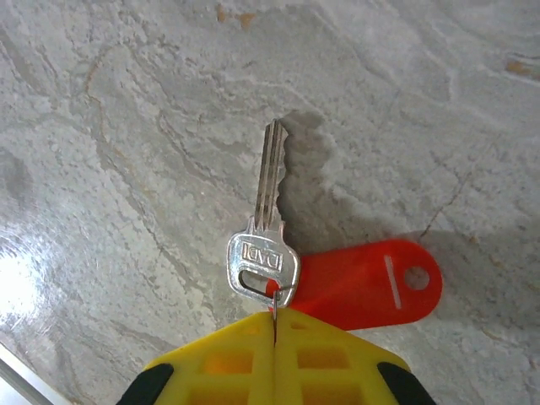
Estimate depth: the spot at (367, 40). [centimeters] roughly 8.2 centimeters
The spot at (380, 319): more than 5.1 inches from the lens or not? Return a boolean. false
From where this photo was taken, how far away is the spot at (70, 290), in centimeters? roughly 12.9 centimeters
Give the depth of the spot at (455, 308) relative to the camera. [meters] roughly 0.089 meters
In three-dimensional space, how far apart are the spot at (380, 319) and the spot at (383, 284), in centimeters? roughly 1.0 centimeters
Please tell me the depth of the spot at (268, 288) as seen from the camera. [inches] roughly 3.9 inches
